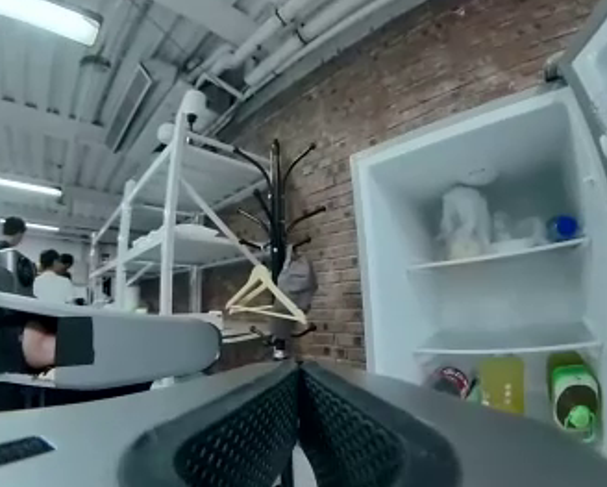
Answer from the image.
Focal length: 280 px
Operator: Let me know the depth of point (x=432, y=162). Roughly is fine.
Robot: 56 cm.
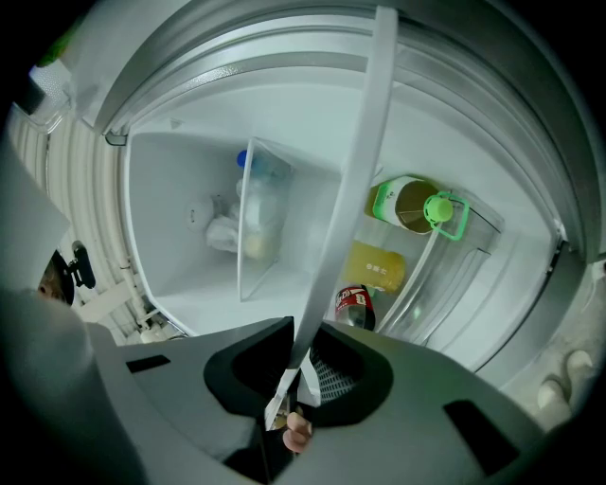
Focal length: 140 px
Operator: Let me know the depth of point (x=373, y=347). Roughly is fine.
Robot: 6 cm.
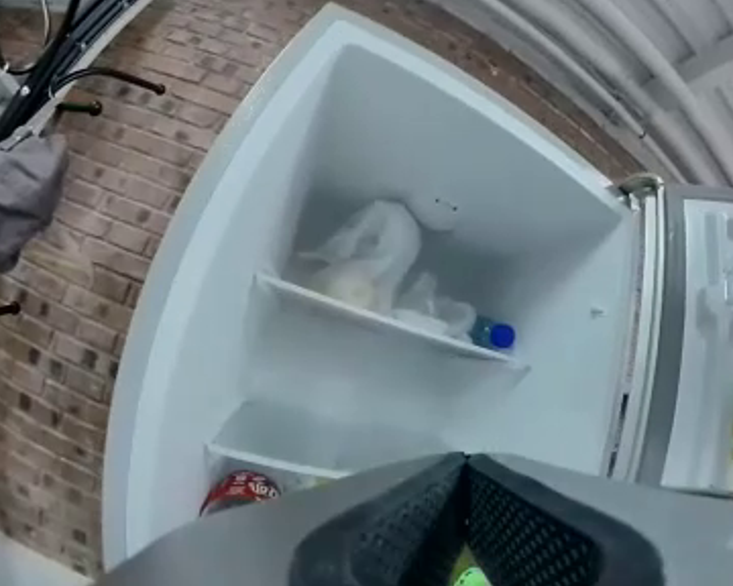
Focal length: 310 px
Operator: Let me know the depth of point (x=391, y=145). Roughly is fine.
Robot: 38 cm.
